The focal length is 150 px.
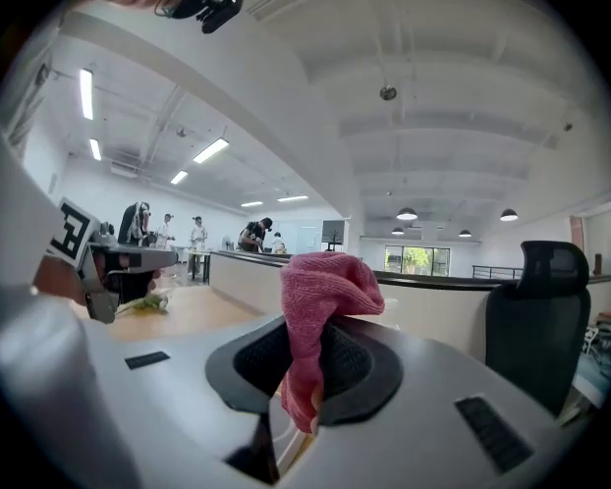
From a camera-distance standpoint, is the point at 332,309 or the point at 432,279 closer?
the point at 332,309

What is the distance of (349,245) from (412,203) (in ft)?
8.46

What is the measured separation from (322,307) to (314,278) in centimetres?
1.8

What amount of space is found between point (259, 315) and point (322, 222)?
14.324 ft

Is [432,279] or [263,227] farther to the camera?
[263,227]

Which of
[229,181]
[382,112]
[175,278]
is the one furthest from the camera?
[229,181]

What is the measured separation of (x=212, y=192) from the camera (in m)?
5.24

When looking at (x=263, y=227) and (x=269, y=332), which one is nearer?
(x=269, y=332)

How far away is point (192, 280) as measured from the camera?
3.16 meters

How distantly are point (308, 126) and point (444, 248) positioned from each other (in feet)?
17.18

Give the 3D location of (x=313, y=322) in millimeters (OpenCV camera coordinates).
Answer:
(5, 46, 82)

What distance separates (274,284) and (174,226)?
5810 millimetres

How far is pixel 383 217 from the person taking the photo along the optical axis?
4984 millimetres

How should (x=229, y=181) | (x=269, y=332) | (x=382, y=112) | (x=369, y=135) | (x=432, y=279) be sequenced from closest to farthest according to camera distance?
(x=269, y=332), (x=432, y=279), (x=382, y=112), (x=369, y=135), (x=229, y=181)

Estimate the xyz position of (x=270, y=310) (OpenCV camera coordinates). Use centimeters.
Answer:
(-16.4, 31.1, 65.4)

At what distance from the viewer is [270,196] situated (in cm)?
534.0

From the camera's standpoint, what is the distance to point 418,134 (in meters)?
1.96

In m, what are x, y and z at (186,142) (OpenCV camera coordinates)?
(-2.925, -2.455, 2.604)

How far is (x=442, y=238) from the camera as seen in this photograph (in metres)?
3.91

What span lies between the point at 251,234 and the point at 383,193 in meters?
3.95

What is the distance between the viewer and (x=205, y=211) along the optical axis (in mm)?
5104

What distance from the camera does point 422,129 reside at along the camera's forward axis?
1.82 metres

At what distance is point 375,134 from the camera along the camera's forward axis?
228.5 cm
